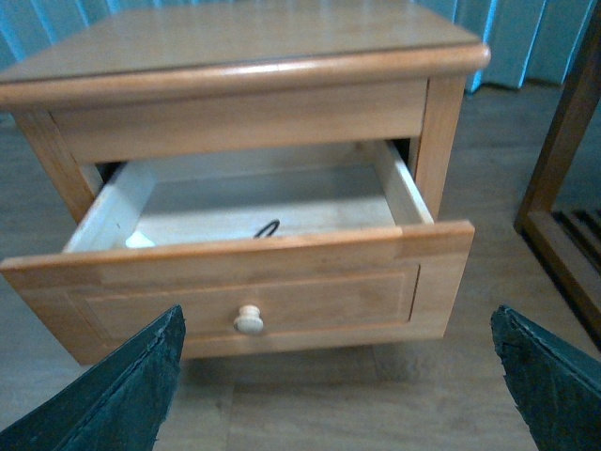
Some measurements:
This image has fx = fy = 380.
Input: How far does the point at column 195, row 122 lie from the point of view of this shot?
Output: 37.7 centimeters
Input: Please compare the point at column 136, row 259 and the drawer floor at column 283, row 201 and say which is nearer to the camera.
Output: The point at column 136, row 259
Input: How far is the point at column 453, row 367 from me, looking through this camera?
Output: 62.6 centimeters
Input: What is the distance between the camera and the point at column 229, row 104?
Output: 36.5 centimeters
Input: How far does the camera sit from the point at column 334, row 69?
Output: 34.0 centimeters
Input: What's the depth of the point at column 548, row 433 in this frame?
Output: 8.0 centimeters
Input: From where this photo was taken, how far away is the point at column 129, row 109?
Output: 36.5 centimeters
